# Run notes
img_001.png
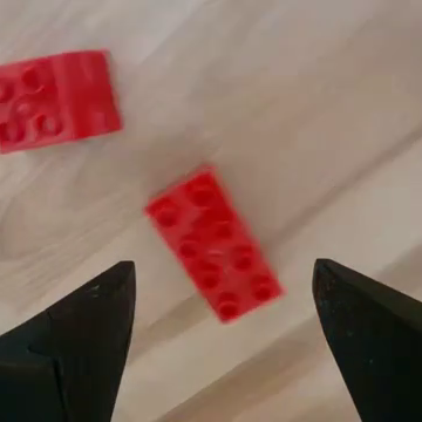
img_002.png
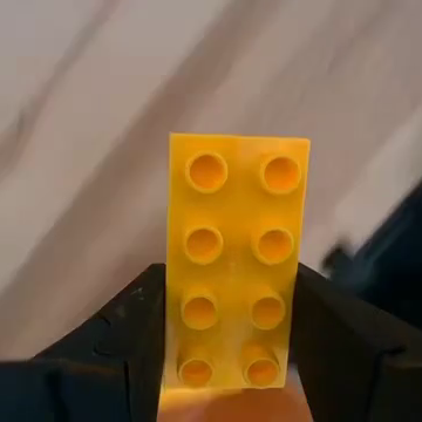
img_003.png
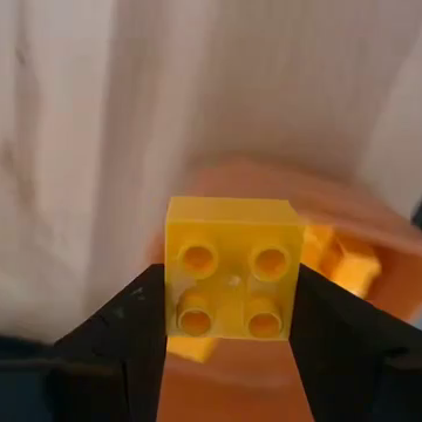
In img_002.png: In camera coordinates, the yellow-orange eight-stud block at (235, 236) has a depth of nine centimetres.
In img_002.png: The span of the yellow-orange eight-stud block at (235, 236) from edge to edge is three centimetres.
